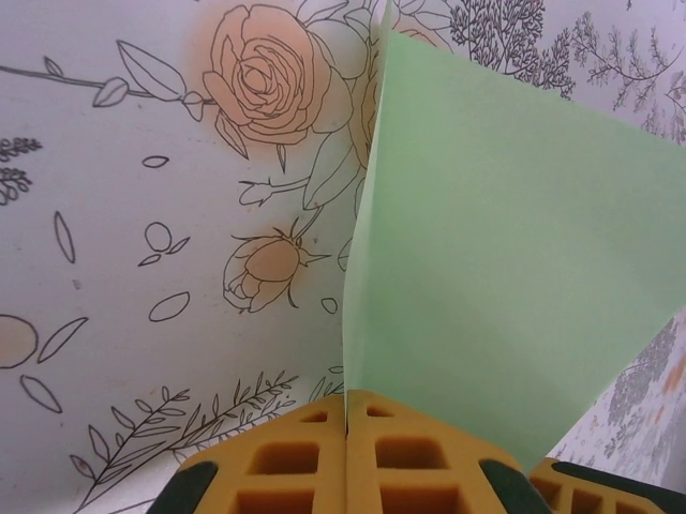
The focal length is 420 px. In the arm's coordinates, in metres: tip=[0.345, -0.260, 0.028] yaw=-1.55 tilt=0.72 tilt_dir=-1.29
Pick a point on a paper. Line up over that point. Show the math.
Paper: at (516, 261)
Spot straight below the gripper: (300, 380)
Error right in the picture ~ 0.045 m
Error up in the picture ~ 0.029 m
Picture right, in the arm's axes = (cos(yaw), sin(yaw)) = (cos(-1.55), sin(-1.55)) = (0.021, -1.000)
Picture up, in the arm's axes = (-sin(yaw), cos(yaw)) = (1.000, 0.021)
Move = error right * picture right + error up * picture up = 0.045 * (0.021, -1.000) + 0.029 * (1.000, 0.021) = (0.030, -0.044) m
New position = tip + move = (0.345, -0.260) + (0.030, -0.044) = (0.375, -0.304) m
Length of the move = sqrt(0.030**2 + (-0.044)**2) = 0.053 m
Lined up before the move (within 0.02 m)? 0.053 >= 0.02, so no
